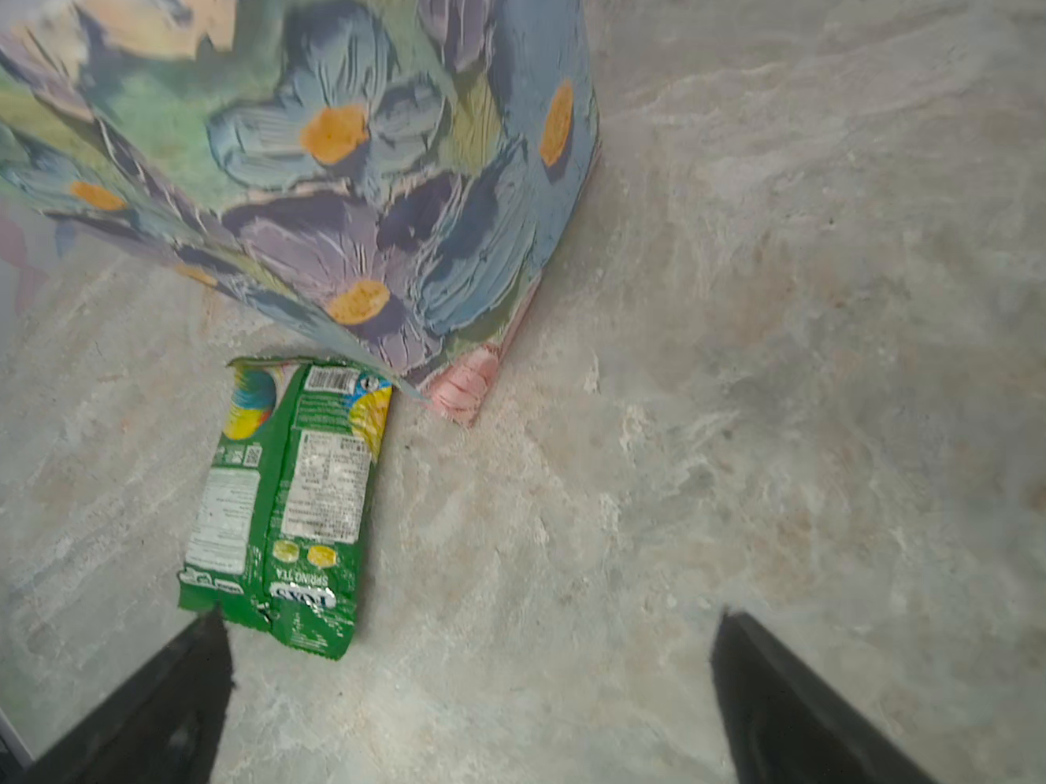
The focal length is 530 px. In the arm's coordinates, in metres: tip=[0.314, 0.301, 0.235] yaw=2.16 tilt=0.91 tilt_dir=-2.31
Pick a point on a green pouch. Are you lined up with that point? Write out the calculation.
Green pouch: at (275, 542)
Spot straight below the gripper: (587, 603)
Error right in the image ≈ -0.179 m
Error up in the image ≈ 0.032 m
Image right, in the arm's axes = (cos(yaw), sin(yaw)) = (cos(2.16), sin(2.16)) = (-0.556, 0.831)
Image up, in the arm's axes = (-sin(yaw), cos(yaw)) = (-0.831, -0.556)
Move = error right × image right + error up × image up = -0.179 × (-0.556, 0.831) + 0.032 × (-0.831, -0.556) = (0.073, -0.167) m
Goal = tip + move = (0.314, 0.301) + (0.073, -0.167) = (0.387, 0.134) m
Length of the move = √(0.073² + (-0.167)²) = 0.182 m
Lined up (within 0.02 m)? 0.182 ≥ 0.02, so no
